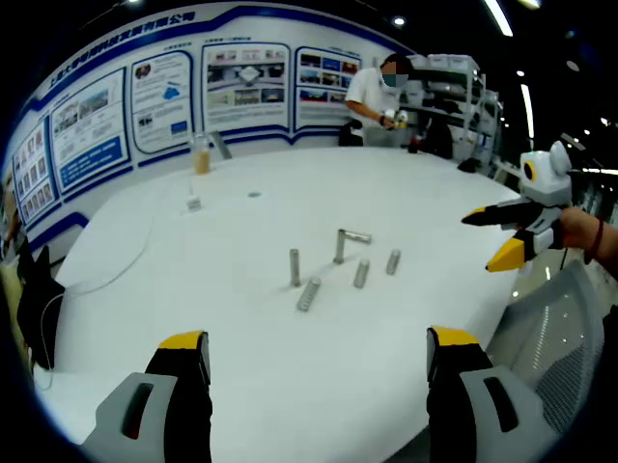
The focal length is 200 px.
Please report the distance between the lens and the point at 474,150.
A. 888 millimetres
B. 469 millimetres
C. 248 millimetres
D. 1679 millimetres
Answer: D
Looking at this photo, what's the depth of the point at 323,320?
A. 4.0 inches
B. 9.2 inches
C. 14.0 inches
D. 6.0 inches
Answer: B
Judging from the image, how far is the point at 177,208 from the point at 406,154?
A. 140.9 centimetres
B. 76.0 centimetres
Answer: A
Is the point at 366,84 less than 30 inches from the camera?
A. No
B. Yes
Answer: A
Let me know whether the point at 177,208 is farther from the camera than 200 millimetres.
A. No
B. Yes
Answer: B
